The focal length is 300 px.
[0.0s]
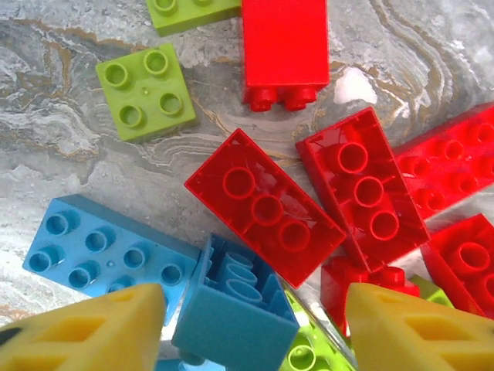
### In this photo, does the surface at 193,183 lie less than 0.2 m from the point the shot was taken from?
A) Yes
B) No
A) Yes

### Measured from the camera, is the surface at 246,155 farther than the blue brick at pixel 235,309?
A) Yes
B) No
A) Yes

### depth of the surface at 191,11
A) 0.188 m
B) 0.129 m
B) 0.129 m

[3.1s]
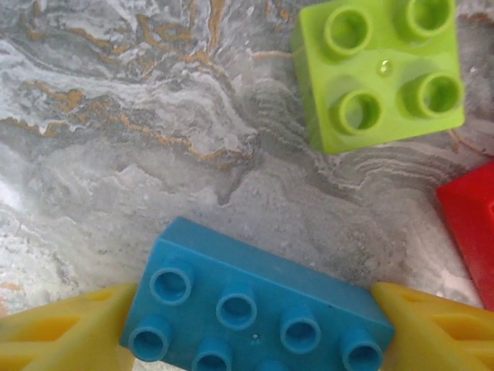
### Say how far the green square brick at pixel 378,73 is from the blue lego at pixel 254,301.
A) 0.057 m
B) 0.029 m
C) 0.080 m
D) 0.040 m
A) 0.057 m

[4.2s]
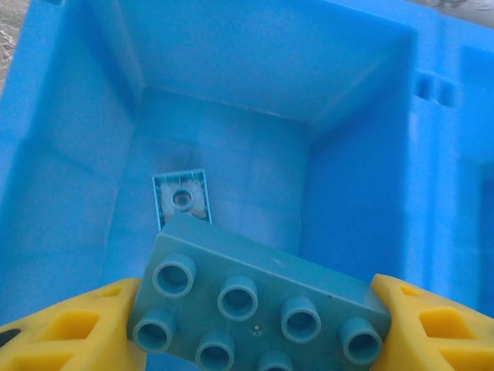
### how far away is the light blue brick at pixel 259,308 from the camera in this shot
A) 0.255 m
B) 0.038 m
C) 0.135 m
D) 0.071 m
D) 0.071 m

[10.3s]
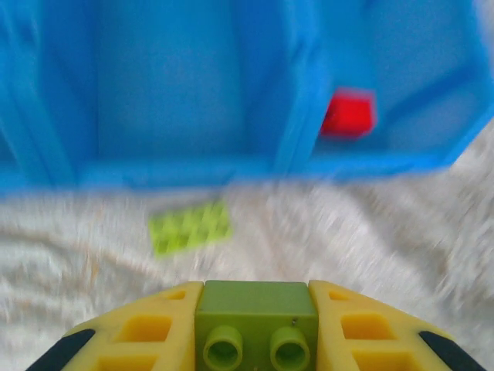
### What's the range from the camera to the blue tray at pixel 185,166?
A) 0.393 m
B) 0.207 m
B) 0.207 m

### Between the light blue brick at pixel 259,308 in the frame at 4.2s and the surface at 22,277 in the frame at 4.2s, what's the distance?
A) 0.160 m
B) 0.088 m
B) 0.088 m

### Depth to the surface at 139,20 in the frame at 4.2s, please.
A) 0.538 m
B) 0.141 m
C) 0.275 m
B) 0.141 m

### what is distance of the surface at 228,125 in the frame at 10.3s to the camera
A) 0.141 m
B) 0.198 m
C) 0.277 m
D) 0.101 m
C) 0.277 m

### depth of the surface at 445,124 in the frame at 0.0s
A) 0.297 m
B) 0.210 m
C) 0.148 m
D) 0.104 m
C) 0.148 m

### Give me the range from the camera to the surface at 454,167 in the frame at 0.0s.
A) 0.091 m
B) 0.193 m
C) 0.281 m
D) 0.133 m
D) 0.133 m

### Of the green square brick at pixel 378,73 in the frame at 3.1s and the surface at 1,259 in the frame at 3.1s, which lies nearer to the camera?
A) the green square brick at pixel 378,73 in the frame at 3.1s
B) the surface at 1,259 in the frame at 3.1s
A) the green square brick at pixel 378,73 in the frame at 3.1s

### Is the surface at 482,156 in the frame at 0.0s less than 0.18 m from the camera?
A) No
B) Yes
B) Yes

